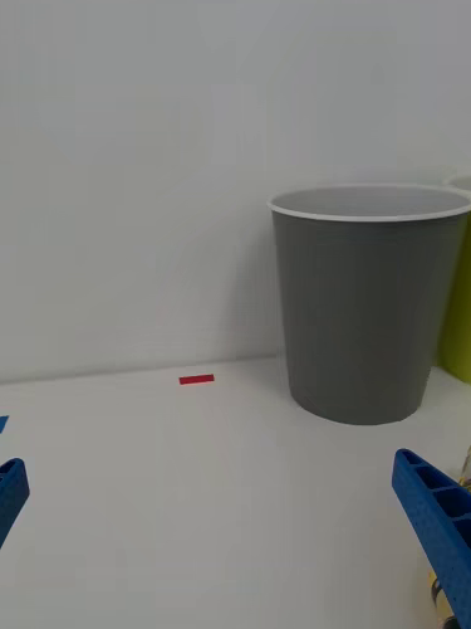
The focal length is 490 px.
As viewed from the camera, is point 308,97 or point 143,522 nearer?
point 143,522

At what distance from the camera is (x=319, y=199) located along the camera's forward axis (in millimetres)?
603

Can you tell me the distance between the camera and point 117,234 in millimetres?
592

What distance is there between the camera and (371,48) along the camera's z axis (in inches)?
22.33

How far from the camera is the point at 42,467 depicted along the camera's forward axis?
1.564 feet

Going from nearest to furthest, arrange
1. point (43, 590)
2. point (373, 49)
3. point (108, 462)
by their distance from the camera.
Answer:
point (43, 590) < point (108, 462) < point (373, 49)

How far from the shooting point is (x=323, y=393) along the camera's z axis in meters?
0.535

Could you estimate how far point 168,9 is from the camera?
516mm

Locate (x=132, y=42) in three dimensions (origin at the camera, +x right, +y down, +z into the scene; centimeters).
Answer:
(-10.9, -28.7, 52.1)

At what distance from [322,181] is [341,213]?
0.046m

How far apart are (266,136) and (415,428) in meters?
0.367

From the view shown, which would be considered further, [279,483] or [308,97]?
[308,97]

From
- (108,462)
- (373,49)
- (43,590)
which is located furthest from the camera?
(373,49)

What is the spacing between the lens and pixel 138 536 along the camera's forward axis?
1.274 feet

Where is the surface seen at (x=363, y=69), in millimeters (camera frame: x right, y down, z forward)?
(146, -279, 574)

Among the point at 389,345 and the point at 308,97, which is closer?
the point at 389,345

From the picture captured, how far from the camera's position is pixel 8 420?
0.557m

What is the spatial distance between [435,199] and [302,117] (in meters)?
0.177

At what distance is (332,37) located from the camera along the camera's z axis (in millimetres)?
555

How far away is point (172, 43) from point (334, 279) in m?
0.308

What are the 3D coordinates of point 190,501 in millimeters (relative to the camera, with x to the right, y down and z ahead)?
(-40, 164, 428)

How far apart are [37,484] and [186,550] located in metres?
0.169

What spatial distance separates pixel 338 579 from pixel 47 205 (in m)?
0.481
